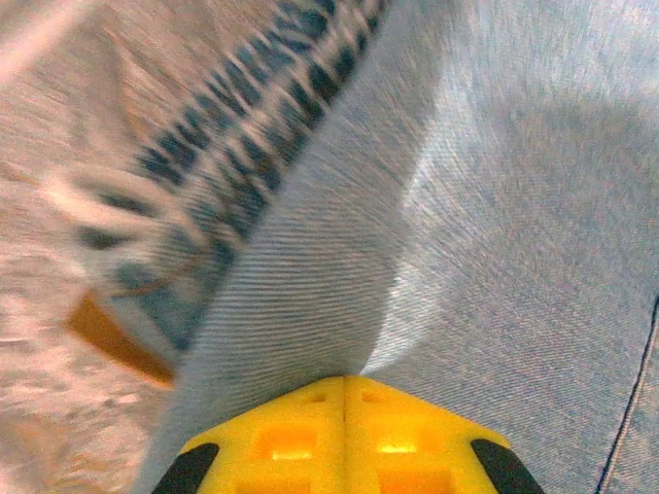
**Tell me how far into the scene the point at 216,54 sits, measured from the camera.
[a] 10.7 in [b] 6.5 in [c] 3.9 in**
b

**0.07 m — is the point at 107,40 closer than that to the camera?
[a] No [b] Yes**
a

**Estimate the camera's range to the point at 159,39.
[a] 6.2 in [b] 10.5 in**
a

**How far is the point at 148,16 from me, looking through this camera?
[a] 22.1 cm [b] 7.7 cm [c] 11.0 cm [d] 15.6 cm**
d

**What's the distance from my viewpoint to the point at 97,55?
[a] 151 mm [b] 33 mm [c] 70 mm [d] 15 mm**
a

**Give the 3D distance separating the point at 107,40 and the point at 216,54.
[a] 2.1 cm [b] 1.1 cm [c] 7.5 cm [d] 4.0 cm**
d

